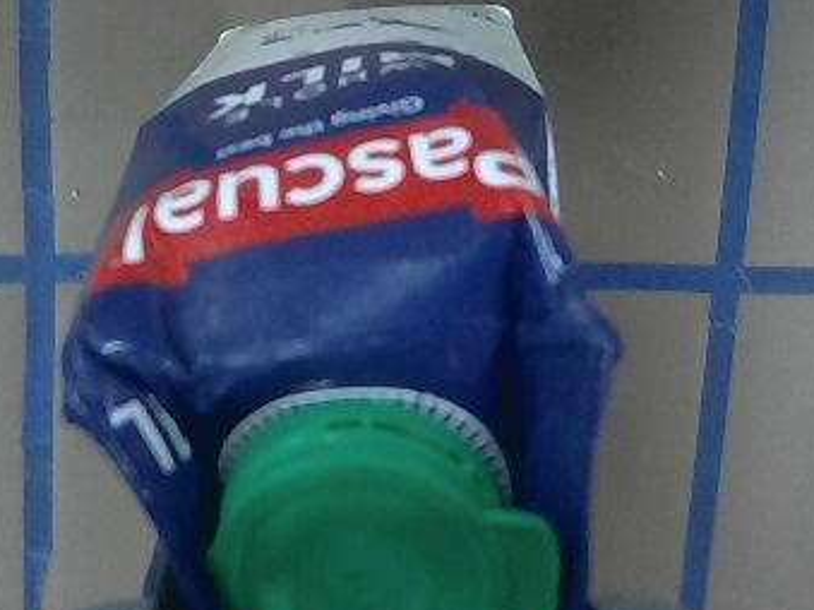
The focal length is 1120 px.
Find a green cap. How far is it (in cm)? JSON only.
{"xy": [378, 572], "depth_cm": 11.5}
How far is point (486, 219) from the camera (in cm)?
13.4
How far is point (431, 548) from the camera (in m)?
0.114
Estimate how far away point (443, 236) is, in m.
0.133
